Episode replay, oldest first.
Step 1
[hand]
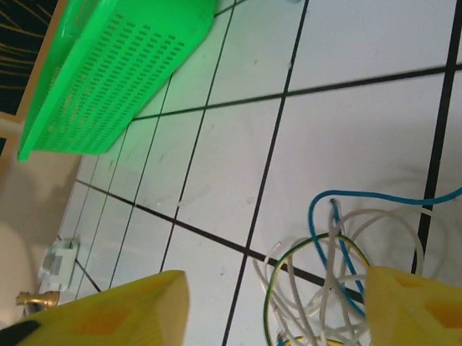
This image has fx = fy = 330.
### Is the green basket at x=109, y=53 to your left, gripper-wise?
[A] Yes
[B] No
A

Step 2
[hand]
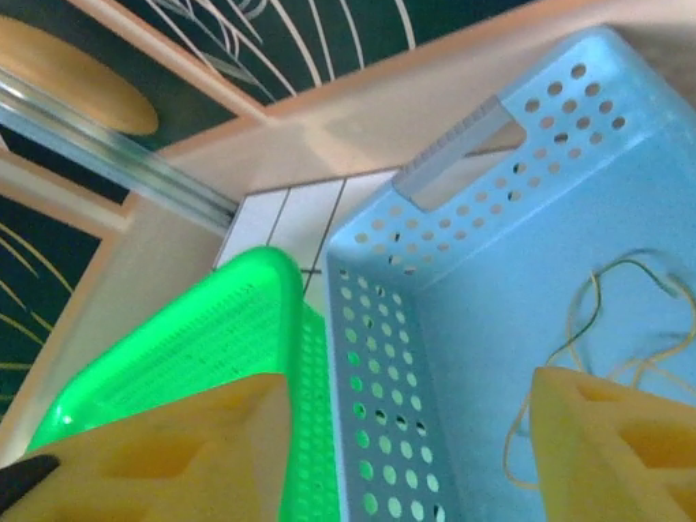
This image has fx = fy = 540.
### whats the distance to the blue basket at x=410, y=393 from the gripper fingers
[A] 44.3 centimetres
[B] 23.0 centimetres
B

